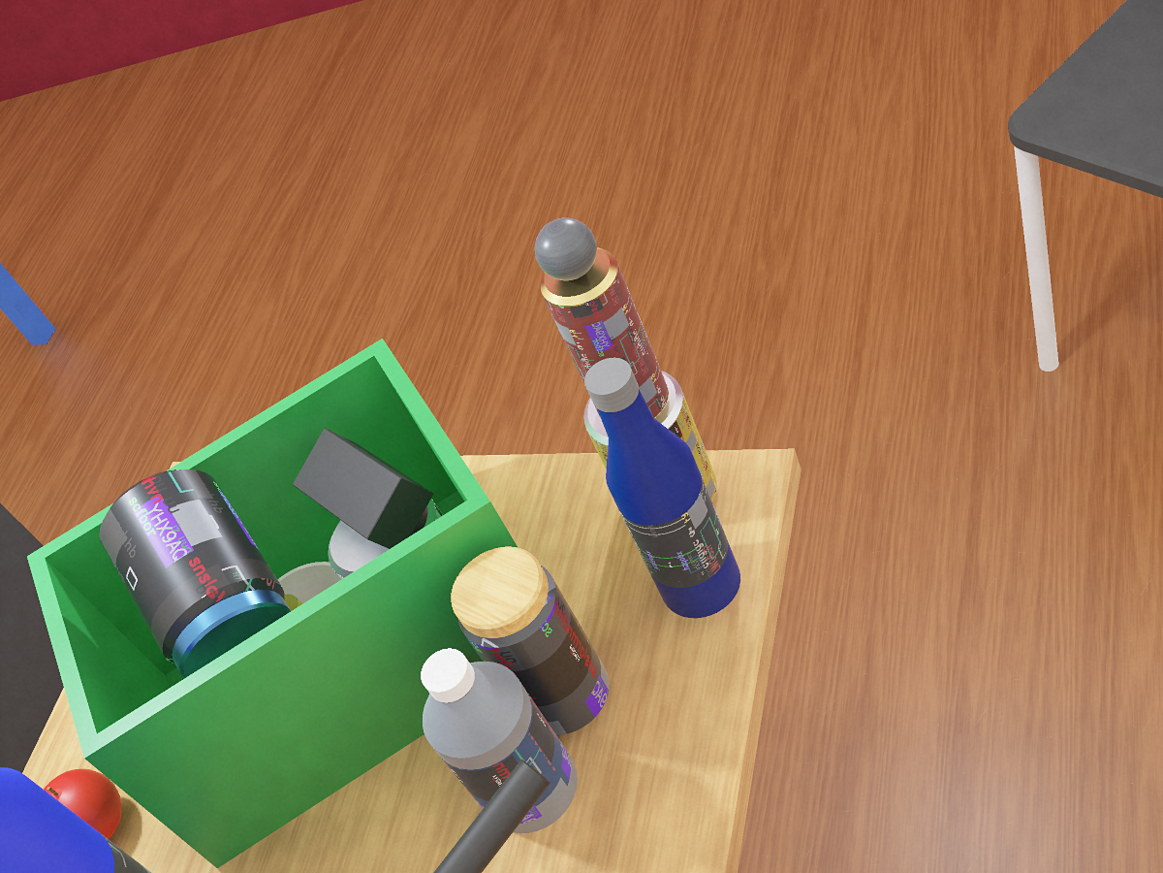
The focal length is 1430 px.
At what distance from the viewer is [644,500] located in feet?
3.028

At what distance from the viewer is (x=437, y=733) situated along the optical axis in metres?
0.884

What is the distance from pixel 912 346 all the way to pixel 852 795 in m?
0.760

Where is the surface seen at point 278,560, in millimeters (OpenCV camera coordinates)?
(-239, 98, 1128)

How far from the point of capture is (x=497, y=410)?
96.08 inches

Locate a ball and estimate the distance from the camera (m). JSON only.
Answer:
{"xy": [565, 248], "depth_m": 0.893}

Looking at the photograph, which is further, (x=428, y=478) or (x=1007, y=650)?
(x=1007, y=650)

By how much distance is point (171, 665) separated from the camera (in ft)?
3.746

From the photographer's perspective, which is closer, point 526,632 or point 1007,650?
point 526,632

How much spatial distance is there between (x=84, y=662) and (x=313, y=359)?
1.747 metres

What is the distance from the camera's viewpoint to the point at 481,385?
2493 mm

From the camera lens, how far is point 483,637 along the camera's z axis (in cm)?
91.0

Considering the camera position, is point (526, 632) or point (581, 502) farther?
point (581, 502)

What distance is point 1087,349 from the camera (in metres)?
2.132

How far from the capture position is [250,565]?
0.942 metres

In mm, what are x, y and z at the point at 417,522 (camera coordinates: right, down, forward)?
(-113, 59, 984)

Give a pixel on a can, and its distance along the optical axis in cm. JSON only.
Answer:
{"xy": [605, 325], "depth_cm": 92.9}

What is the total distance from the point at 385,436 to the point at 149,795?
1.038 feet

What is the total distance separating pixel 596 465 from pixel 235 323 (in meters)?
1.835
